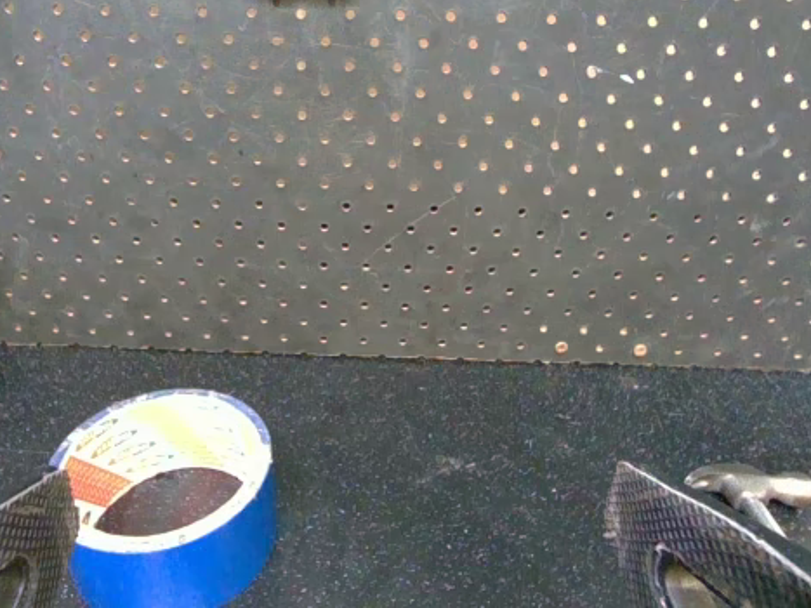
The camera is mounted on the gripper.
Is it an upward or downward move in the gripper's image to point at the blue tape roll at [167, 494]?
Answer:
down
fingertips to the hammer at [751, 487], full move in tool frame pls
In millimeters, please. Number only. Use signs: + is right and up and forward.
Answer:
200, -140, 133
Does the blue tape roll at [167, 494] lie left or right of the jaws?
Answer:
left
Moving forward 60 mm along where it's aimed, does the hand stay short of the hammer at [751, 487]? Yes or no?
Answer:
Yes.
